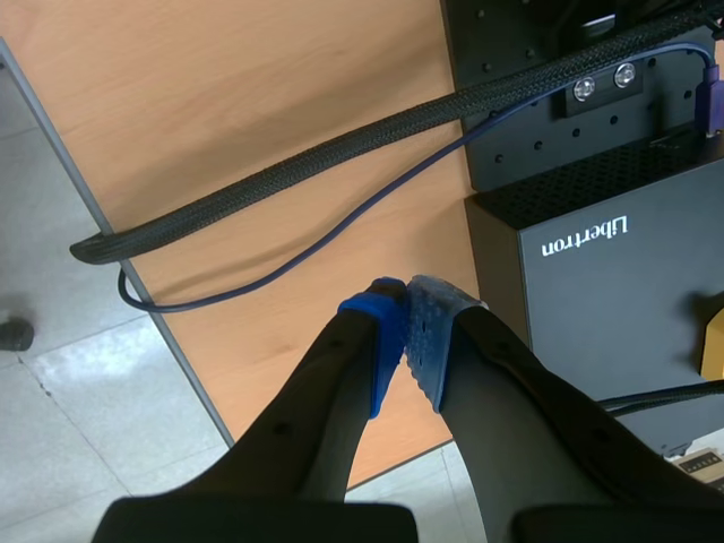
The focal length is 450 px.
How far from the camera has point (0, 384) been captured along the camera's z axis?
1.053 meters

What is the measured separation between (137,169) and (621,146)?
0.328 metres

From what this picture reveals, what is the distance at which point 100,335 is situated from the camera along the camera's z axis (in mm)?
1053

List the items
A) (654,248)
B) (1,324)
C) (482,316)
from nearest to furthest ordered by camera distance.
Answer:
(482,316), (654,248), (1,324)

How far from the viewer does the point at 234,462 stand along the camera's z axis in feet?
0.205

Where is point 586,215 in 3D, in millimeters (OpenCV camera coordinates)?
(129, -38, 259)

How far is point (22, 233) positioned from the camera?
93.1cm

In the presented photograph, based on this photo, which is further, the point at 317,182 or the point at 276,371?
the point at 276,371

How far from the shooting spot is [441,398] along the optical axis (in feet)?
0.375

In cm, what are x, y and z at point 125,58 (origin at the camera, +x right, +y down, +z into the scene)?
(-13.3, -12.3, 24.3)

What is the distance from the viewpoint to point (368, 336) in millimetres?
99

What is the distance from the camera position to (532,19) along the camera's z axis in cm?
27.5

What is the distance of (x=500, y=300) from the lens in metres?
0.317

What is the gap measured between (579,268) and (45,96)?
12.75 inches

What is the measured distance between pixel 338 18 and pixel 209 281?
0.184m

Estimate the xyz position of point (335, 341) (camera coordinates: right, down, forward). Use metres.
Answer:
(-0.007, 0.013, 0.095)

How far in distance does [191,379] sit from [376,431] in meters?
0.162

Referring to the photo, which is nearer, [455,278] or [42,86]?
[42,86]

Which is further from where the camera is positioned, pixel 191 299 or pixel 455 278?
pixel 455 278

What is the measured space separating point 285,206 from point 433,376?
0.206m

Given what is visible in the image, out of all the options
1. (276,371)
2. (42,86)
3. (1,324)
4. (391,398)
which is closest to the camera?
(42,86)

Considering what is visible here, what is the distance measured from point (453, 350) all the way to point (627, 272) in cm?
23.1

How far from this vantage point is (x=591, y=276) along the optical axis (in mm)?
278
